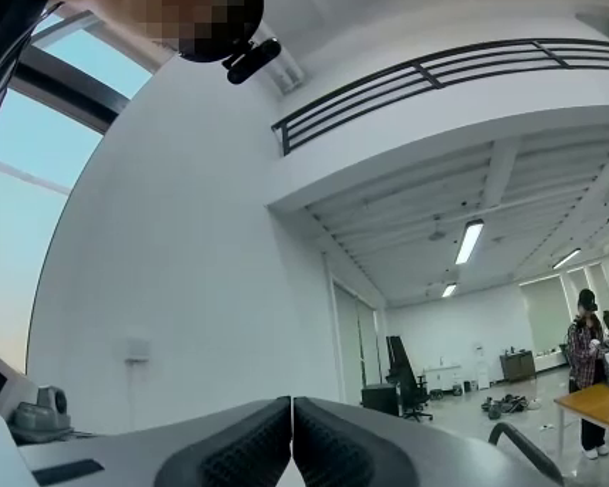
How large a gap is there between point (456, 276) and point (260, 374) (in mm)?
4811

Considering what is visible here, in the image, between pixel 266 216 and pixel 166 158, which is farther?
pixel 266 216

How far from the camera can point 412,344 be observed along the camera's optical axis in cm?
478.0

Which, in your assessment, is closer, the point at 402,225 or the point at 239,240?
the point at 239,240

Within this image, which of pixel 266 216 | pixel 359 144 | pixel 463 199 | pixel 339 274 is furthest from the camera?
pixel 339 274

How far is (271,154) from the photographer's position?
225.7 centimetres

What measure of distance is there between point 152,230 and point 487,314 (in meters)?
6.41

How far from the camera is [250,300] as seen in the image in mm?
1240

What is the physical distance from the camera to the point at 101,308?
1.776ft

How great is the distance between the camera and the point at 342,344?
9.531 ft

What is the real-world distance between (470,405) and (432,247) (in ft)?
11.49

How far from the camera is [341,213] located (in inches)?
94.31

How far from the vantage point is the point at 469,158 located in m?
1.72

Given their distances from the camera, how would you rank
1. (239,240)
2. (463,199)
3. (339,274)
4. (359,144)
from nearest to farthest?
(239,240), (359,144), (463,199), (339,274)

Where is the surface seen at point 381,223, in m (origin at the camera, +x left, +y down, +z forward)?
(-0.925, -0.259, 2.593)

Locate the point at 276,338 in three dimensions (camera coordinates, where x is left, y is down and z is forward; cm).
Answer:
(18.7, 62.6, 131.7)

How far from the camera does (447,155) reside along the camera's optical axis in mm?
1723

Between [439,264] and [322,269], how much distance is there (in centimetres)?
261.7

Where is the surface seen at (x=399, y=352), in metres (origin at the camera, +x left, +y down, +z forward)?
(-2.449, 2.639, 4.701)

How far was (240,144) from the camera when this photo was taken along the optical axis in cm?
176.1

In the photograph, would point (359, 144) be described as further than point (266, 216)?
No

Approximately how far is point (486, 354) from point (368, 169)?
5.43 metres

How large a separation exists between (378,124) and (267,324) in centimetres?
162.9
